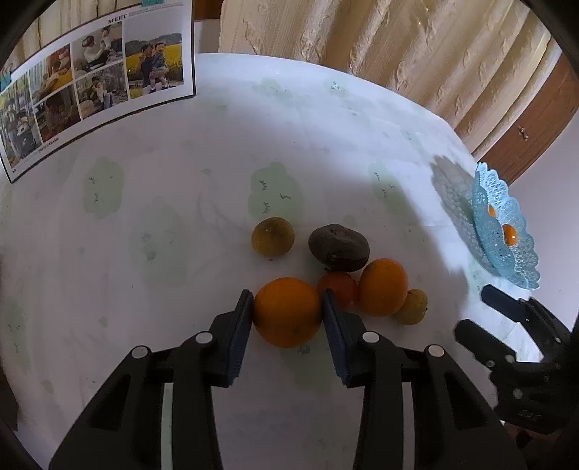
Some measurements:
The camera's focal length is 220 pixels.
Camera-to-point (235, 257) range, in inches?
5.6
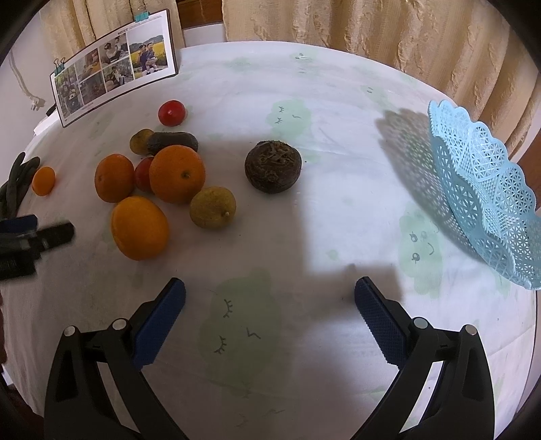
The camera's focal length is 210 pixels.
Camera-to-point (267, 343) range, in inches?
3.9
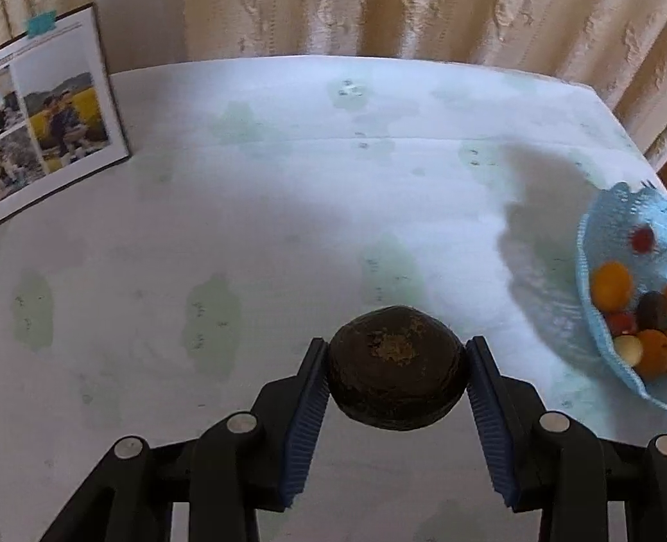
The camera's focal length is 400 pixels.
Camera-to-dark brown fruit @ (396, 369) range, in inches?
4.1
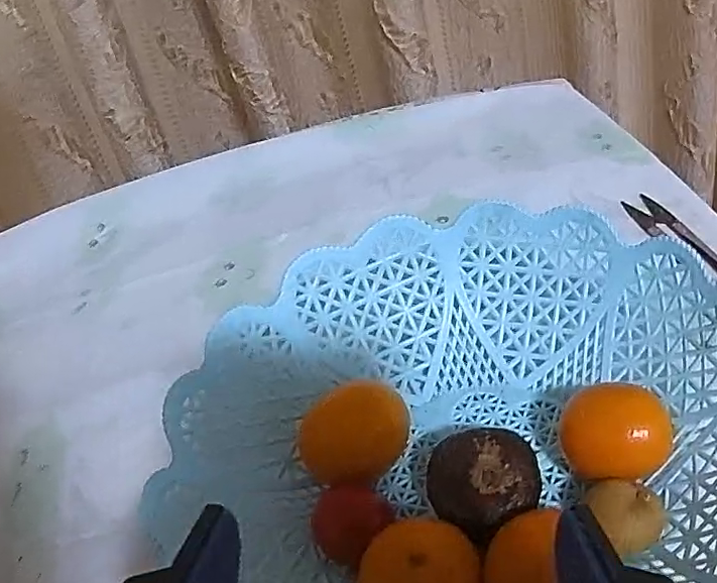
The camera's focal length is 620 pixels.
Camera-to-point (194, 263) range, in inches?
15.1
